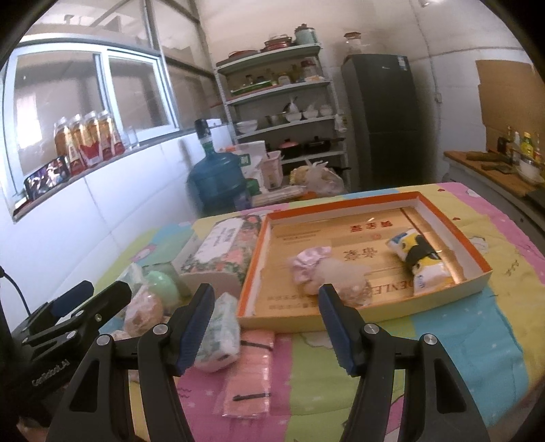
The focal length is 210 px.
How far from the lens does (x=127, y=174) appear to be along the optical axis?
0.581 metres

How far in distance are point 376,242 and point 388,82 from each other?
1.736 meters

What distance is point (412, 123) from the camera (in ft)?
4.327

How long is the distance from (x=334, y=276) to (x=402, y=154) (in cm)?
186.6

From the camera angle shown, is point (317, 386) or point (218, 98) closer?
point (317, 386)

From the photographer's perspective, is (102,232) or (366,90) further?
(366,90)

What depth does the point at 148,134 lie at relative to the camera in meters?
0.801

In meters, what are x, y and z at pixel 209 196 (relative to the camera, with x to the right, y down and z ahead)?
(-0.295, -0.186, 1.021)

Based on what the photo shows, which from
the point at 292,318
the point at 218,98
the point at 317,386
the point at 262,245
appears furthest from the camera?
the point at 218,98

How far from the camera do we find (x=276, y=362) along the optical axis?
0.573ft

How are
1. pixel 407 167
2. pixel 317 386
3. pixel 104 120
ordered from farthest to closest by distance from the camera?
pixel 407 167 > pixel 104 120 > pixel 317 386

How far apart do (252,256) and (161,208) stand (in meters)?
0.639

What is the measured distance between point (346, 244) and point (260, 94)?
1.772 meters

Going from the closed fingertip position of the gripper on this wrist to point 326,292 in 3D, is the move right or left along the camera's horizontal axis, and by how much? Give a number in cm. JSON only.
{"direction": "right", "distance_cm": 2.7}

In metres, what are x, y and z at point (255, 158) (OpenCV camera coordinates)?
(-0.083, -0.477, 1.291)

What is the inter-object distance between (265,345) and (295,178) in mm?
1160

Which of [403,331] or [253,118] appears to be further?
[253,118]

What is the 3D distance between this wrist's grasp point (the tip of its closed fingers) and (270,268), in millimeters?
168

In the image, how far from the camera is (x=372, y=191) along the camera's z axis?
43.7 centimetres

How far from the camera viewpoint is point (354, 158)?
195.6 centimetres

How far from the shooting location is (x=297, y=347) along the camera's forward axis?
0.184m

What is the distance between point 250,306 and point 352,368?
0.600ft

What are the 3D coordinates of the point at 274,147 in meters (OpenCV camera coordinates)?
(0.058, -0.855, 1.991)

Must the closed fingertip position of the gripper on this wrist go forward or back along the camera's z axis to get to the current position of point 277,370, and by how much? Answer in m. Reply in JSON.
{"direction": "forward", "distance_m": 0.038}

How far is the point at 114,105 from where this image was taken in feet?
1.834

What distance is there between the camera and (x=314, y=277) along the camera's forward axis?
0.721 ft

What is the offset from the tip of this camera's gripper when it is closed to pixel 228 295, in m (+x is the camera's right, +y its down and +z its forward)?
(-0.044, 0.030, 0.085)
